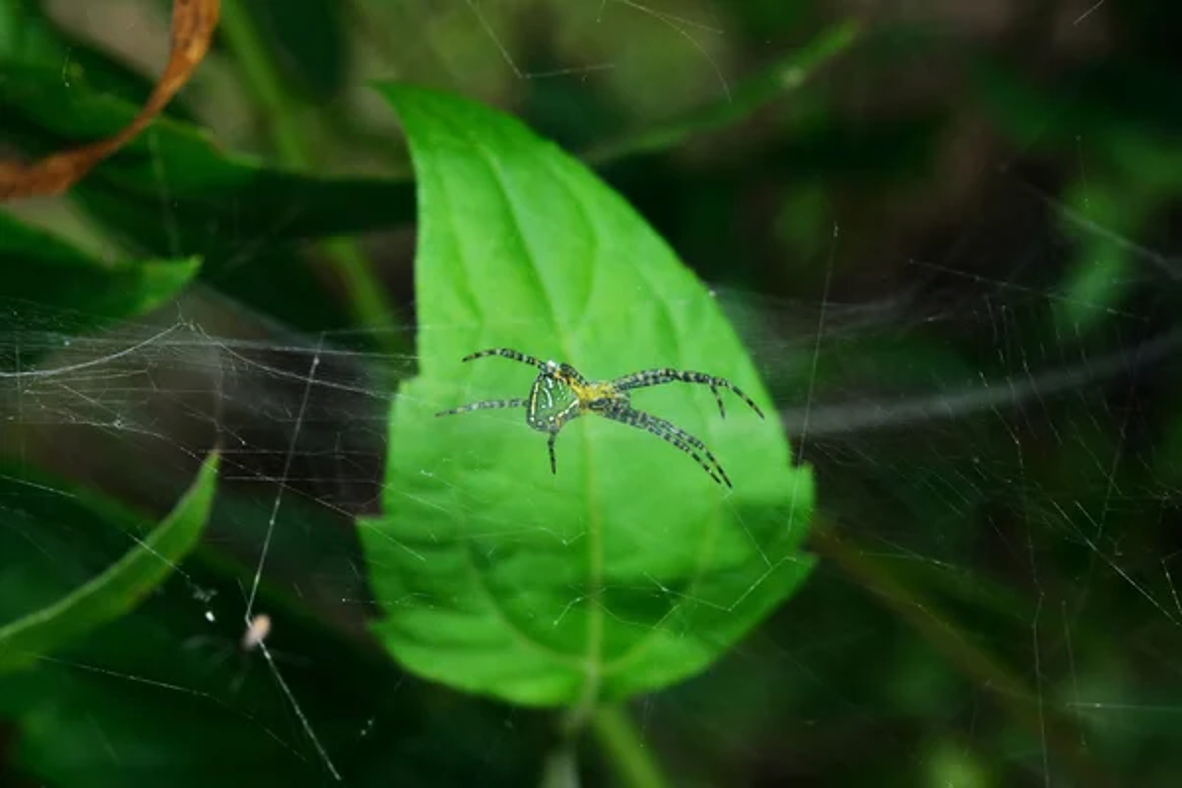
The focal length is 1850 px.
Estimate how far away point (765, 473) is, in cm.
14.9
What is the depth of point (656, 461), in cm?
14.8
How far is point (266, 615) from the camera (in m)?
0.167
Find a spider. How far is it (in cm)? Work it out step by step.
Position in the image: (605, 402)
Edges: (436, 414), (763, 414)
Size in the image = 763 - 436 = 327 px
Actual size ≈ 2.6 cm
Depth = focal length * actual size / size in the image = 1850 * 2.6 / 327 = 14.7 cm
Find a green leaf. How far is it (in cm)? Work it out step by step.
Position in the image: (615, 487)
Edges: (485, 109), (627, 694)
Size in the image = sqrt((627 - 485)^2 + (694 - 109)^2) = 602 px
Actual size ≈ 4.8 cm
Depth = focal length * actual size / size in the image = 1850 * 4.8 / 602 = 14.8 cm
